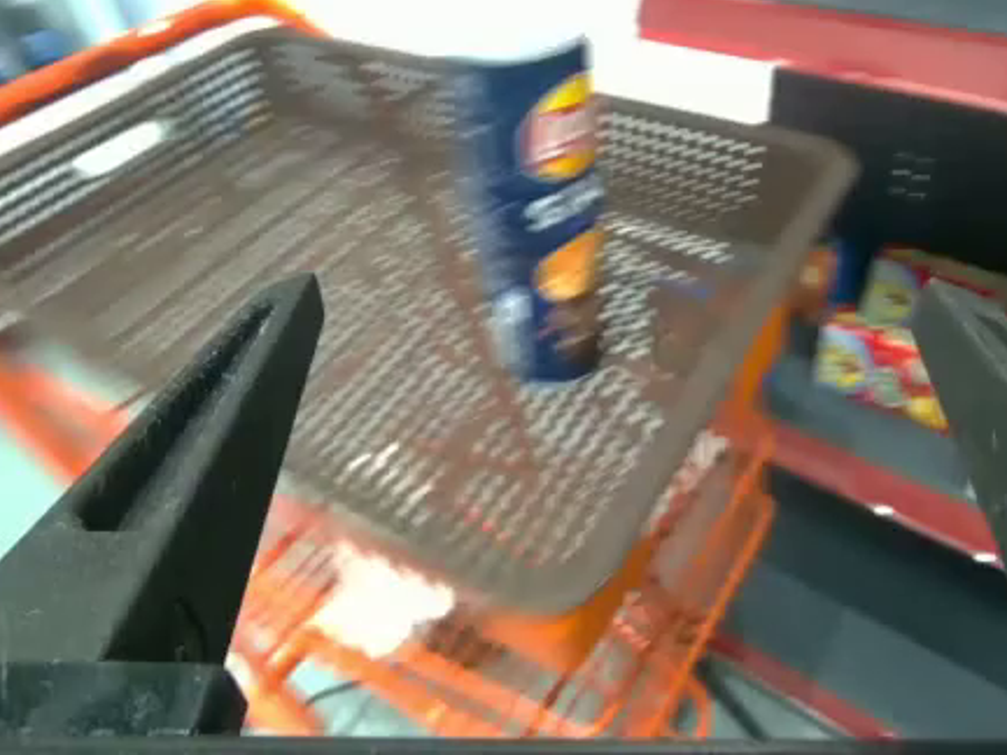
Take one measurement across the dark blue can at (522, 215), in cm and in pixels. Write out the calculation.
True size ≈ 5.7 cm
Edges: (479, 221), (599, 207)
Size in the image = √((599 - 479)² + (221 - 207)²) = 121 px
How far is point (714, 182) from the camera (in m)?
0.502
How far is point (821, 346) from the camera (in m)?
0.754
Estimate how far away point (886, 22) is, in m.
0.472
